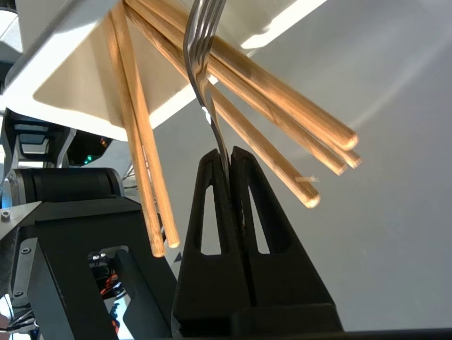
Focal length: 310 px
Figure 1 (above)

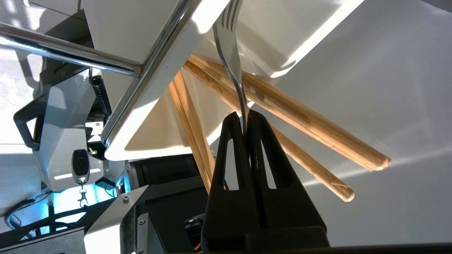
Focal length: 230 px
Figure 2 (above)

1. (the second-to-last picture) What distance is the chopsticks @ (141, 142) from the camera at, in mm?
roughly 164 millimeters
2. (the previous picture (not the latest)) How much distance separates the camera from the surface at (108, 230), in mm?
roughly 437 millimeters
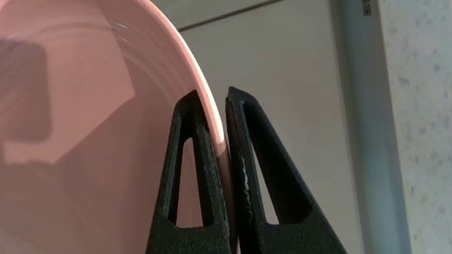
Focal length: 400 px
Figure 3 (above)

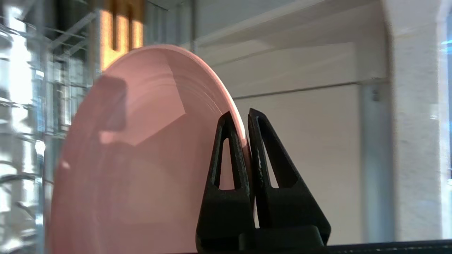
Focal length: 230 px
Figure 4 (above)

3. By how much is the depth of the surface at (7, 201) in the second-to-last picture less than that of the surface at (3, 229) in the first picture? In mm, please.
170 millimeters
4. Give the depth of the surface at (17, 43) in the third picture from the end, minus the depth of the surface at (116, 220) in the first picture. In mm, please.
-379 millimeters
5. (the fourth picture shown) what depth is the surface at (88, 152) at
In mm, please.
roughly 195 millimeters
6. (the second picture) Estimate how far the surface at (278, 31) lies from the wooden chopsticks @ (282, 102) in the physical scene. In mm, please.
roughly 41 millimeters
